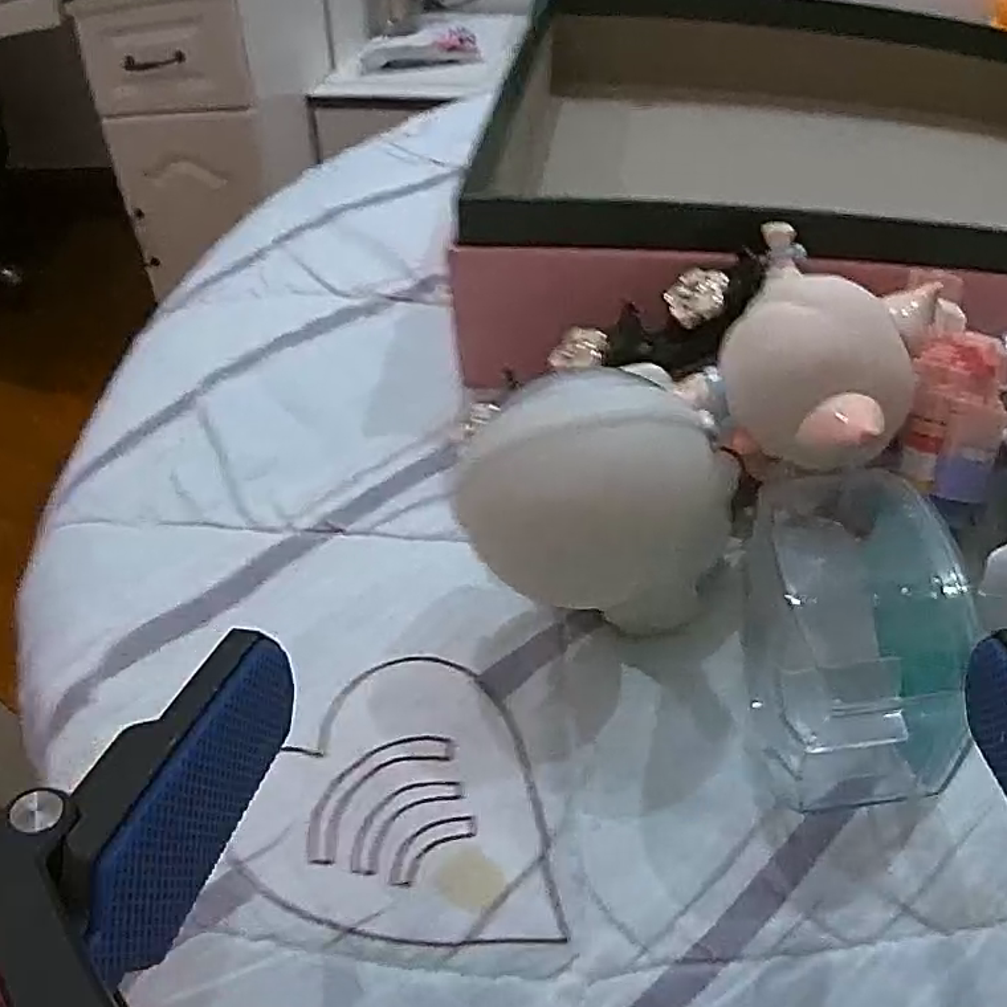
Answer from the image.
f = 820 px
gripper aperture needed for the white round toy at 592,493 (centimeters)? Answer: around 5.1 centimeters
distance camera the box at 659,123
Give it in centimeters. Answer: around 35.9 centimeters
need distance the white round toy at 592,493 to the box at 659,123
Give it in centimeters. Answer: around 26.5 centimeters
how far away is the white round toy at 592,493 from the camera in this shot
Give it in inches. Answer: around 5.4 inches
